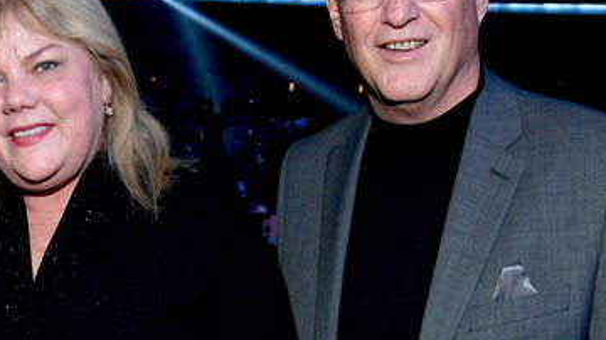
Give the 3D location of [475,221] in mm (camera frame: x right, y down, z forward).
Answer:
(290, 88, 1614)

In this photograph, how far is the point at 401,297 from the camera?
1.68 metres

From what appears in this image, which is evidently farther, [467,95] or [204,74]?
[204,74]

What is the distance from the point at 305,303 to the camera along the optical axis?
181cm

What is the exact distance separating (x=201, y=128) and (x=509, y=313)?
7921 millimetres

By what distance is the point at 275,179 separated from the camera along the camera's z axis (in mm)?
6560

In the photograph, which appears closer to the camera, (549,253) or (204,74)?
(549,253)

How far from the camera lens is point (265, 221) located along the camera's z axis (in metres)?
6.24

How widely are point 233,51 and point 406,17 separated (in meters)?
14.8

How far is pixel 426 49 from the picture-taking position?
1718mm

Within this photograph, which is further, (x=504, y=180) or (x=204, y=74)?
(x=204, y=74)

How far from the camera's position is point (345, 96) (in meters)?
16.8

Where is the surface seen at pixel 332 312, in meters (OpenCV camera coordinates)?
(0.05, 0.26, 1.69)

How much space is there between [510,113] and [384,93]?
0.74 ft

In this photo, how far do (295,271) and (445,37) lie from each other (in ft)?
1.77

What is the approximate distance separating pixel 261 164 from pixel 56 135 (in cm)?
685

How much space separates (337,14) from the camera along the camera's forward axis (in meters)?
1.85

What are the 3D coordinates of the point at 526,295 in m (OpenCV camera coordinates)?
(0.36, 0.21, 1.56)

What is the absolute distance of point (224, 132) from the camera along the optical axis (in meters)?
9.53

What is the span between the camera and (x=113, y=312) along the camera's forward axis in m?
1.52

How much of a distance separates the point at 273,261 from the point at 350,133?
0.42 meters
